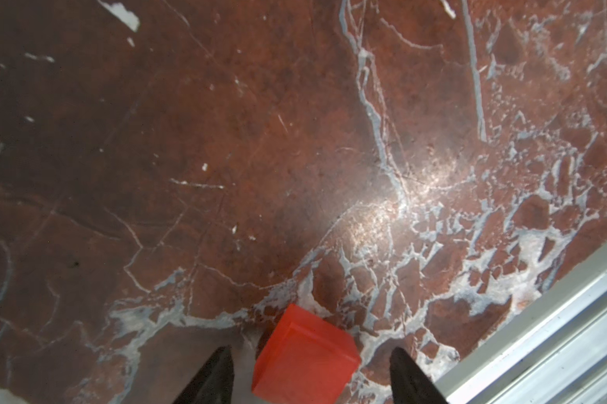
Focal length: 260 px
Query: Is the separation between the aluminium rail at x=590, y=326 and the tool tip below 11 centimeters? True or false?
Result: False.
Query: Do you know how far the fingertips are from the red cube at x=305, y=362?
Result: Roughly 0.4 centimeters.
